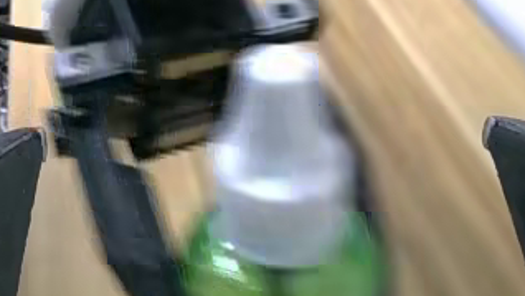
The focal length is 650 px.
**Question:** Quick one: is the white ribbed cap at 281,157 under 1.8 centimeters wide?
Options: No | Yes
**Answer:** No

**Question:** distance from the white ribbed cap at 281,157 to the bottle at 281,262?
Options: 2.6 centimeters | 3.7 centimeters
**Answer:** 2.6 centimeters

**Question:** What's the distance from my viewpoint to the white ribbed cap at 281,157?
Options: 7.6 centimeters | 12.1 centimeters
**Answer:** 12.1 centimeters

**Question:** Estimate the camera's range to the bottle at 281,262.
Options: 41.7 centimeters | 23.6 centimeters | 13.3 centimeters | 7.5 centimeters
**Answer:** 13.3 centimeters

